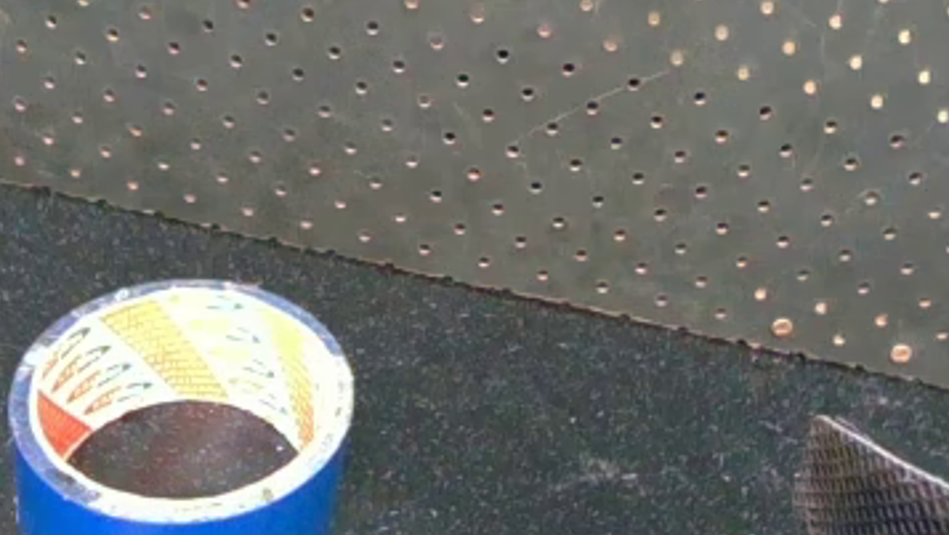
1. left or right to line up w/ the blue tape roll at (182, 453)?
Left!
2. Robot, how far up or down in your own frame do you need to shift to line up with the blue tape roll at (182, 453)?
It's 139 mm down.
